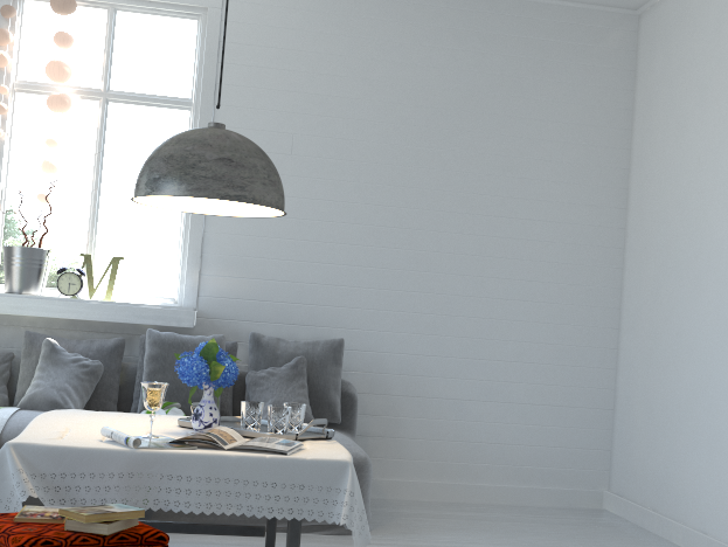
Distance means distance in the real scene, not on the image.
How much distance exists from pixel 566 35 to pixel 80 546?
19.3 feet

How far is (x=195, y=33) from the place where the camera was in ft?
24.0

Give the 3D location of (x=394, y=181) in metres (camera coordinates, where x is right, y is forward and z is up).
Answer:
(0.22, 7.38, 0.65)

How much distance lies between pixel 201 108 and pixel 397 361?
2.23 m

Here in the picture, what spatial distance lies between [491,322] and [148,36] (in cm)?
313

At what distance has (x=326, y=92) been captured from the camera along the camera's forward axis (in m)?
7.35

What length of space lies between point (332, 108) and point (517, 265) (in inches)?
68.5

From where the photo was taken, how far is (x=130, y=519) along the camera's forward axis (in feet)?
9.50

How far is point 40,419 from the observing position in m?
4.10

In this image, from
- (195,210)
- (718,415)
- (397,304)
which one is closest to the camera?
(195,210)

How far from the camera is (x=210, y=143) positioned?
3.86 m

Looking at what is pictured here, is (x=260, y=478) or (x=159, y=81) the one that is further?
(x=159, y=81)

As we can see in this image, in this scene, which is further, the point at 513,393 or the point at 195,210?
the point at 513,393

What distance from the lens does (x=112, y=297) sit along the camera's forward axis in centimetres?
713

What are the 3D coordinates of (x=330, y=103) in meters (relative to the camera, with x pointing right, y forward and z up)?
(-0.24, 7.34, 1.20)

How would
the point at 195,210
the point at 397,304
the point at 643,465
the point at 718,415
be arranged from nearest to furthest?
the point at 195,210, the point at 718,415, the point at 643,465, the point at 397,304

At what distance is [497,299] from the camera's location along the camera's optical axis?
24.4 feet

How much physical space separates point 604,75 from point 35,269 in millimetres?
4248

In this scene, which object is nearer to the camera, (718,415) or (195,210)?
(195,210)

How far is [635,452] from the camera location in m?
7.05

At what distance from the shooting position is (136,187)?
12.9 ft

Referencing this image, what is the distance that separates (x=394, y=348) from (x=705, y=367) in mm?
2184

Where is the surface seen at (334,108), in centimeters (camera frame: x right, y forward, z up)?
(-20, 735, 117)
